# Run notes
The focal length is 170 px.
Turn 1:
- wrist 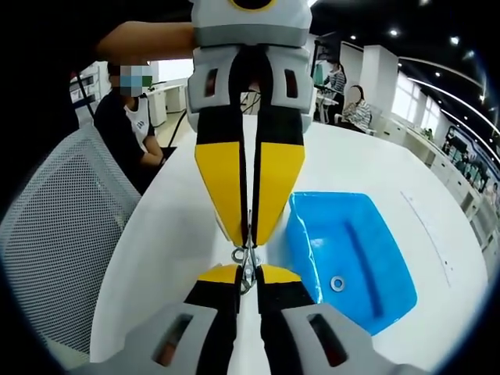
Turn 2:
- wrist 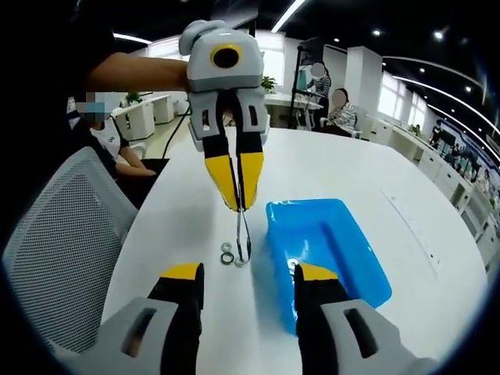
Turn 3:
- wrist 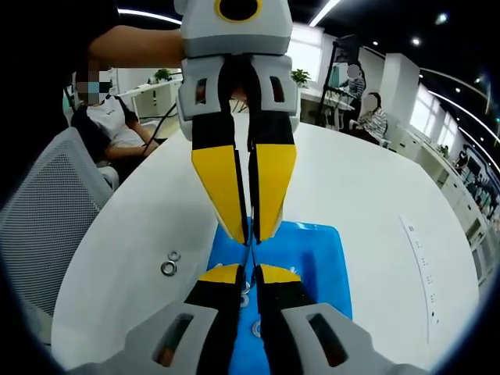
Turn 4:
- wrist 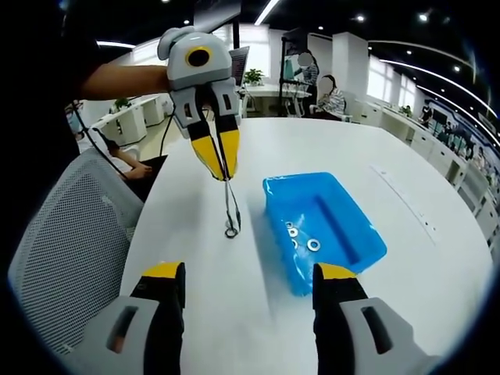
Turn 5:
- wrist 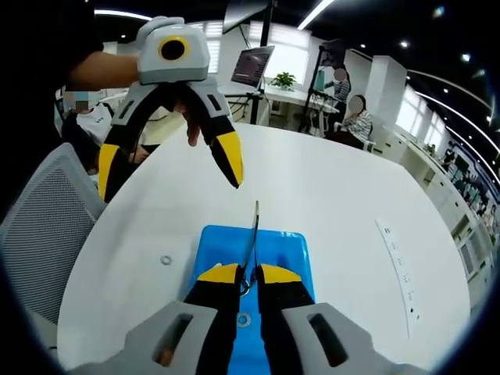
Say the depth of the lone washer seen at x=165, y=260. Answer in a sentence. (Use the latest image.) The distance from the camera to the lone washer seen at x=165, y=260 comes out to 7.4 inches.
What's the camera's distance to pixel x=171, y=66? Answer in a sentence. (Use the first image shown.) By my estimate, pixel x=171, y=66 is 121.1 inches from the camera.
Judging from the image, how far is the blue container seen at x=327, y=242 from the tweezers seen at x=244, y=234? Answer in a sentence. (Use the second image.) A straight line from the blue container seen at x=327, y=242 to the tweezers seen at x=244, y=234 would be 5.1 inches long.
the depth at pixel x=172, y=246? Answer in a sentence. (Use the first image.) Along the camera's viewing axis, pixel x=172, y=246 is 6.9 inches out.
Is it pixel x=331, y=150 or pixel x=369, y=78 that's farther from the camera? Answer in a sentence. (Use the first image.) Between pixel x=331, y=150 and pixel x=369, y=78, the object deeper in the scene is pixel x=369, y=78.
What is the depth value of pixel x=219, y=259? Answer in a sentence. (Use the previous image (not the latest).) Pixel x=219, y=259 lies at roughly 7.8 inches from the camera.
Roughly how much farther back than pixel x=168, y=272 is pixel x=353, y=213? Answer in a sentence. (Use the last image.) Pixel x=353, y=213 sits deeper in the scene than pixel x=168, y=272, by 5.4 inches.
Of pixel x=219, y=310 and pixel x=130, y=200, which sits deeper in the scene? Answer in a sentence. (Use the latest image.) Of the two, pixel x=219, y=310 and pixel x=130, y=200, the farther is pixel x=130, y=200.
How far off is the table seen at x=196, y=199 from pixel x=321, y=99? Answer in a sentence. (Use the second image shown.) The estimated distance from the table seen at x=196, y=199 to pixel x=321, y=99 is 93.6 inches.
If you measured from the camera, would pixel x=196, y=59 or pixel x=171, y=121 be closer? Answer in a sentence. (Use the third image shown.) Between pixel x=171, y=121 and pixel x=196, y=59, the nearer to the camera turns out to be pixel x=196, y=59.
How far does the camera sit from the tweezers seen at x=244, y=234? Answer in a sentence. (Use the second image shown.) Relative to the camera, the tweezers seen at x=244, y=234 sit at a depth of 9.4 inches.
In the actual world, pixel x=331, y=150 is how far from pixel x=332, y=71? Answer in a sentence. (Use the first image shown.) Between pixel x=331, y=150 and pixel x=332, y=71, the distance is 66.1 inches.
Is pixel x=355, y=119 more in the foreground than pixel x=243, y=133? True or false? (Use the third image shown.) False.
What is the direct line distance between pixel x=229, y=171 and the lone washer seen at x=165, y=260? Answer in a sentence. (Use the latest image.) From pixel x=229, y=171 to the lone washer seen at x=165, y=260 it is 6.2 inches.
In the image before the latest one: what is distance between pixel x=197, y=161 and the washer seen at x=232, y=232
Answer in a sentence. In the real scene, pixel x=197, y=161 and the washer seen at x=232, y=232 are separated by 9.4 inches, point to point.
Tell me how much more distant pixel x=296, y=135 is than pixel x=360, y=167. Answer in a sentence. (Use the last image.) The difference in camera distance, pixel x=296, y=135 minus pixel x=360, y=167, is 4.4 inches.
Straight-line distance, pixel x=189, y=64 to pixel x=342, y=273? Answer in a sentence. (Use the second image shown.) The segment joining pixel x=189, y=64 and pixel x=342, y=273 has a length of 12.2 inches.
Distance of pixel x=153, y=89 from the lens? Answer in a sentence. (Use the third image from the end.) The distance between the lens and pixel x=153, y=89 is 97.4 inches.
